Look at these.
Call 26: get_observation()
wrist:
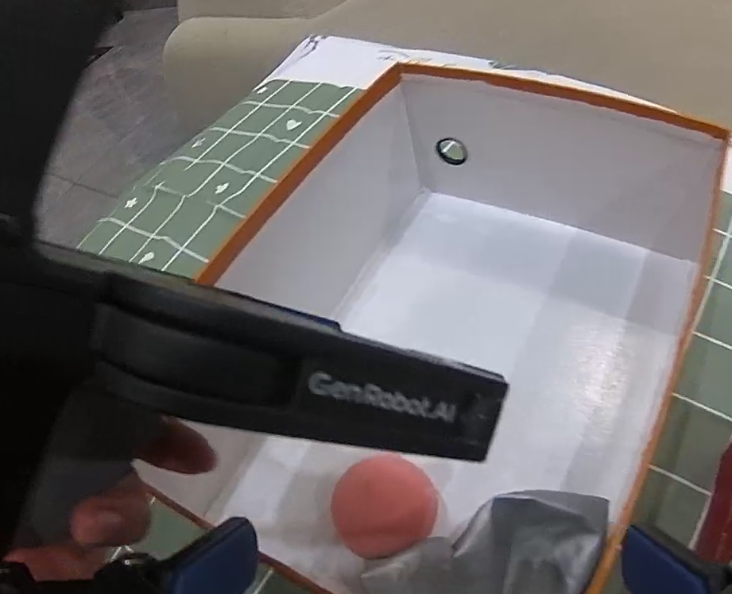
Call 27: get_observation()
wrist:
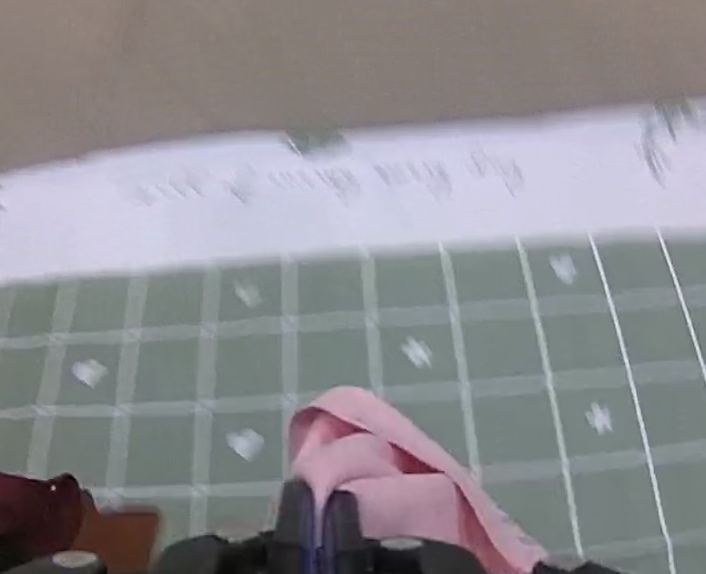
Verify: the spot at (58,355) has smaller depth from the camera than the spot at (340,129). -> yes
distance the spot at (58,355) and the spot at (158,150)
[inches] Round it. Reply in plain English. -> From the spot at (58,355) to the spot at (158,150) it is 7 in.
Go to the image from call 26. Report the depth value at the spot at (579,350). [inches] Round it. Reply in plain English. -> The estimated depth of the spot at (579,350) from the camera is 13 in.
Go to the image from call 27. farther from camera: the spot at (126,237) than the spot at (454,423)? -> yes
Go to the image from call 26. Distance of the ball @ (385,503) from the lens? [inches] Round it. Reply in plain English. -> The ball @ (385,503) lies at roughly 11 in from the camera.
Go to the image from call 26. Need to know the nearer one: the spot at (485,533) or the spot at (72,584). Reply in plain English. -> Between the spot at (485,533) and the spot at (72,584), the one that comes first in depth is the spot at (72,584).
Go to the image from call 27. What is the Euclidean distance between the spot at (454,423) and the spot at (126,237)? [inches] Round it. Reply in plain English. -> In the real scene, the spot at (454,423) and the spot at (126,237) are separated by 10 in, point to point.
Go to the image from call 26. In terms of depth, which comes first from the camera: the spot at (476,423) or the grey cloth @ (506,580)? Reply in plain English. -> Of the spot at (476,423) and the grey cloth @ (506,580), the one in front from the camera's view is the spot at (476,423).
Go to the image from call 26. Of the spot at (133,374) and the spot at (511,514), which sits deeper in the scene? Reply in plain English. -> Between the spot at (133,374) and the spot at (511,514), the greater distance from the camera belongs to the spot at (511,514).
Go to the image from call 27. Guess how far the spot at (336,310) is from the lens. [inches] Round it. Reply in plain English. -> From where the picture was taken, the spot at (336,310) is about 17 in away.
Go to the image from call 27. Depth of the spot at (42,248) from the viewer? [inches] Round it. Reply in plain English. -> Along the camera's viewing axis, the spot at (42,248) is 19 in out.
